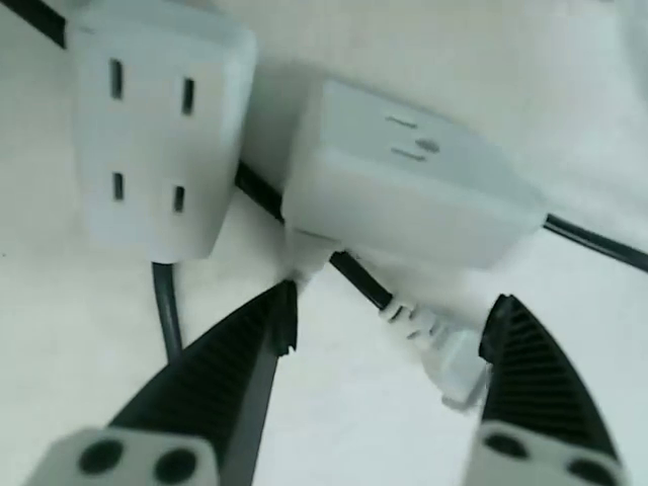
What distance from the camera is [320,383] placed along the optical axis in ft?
0.456

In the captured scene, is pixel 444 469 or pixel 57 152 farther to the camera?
pixel 444 469

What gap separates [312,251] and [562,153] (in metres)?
0.065

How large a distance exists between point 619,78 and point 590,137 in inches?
0.54

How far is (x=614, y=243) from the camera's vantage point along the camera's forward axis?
122 millimetres

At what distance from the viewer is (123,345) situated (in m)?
0.129

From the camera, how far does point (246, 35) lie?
0.297ft

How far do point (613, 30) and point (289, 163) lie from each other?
76mm

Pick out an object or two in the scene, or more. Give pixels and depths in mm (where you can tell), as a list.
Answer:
- outlet socket (153, 122)
- white plug (446, 354): 133 mm

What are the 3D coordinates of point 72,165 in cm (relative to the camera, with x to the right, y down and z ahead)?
(-6.0, -1.8, 10.6)

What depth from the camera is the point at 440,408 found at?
0.479 ft

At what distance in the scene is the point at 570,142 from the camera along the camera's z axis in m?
0.109

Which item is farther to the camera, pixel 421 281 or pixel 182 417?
pixel 421 281

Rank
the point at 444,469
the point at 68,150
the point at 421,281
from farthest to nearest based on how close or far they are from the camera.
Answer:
the point at 444,469 > the point at 421,281 > the point at 68,150

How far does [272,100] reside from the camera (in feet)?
0.333

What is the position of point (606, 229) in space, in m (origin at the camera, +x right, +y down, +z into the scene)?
(0.071, -0.004, 0.120)

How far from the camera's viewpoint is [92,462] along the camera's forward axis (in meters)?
0.070

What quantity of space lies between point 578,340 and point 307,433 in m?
0.089
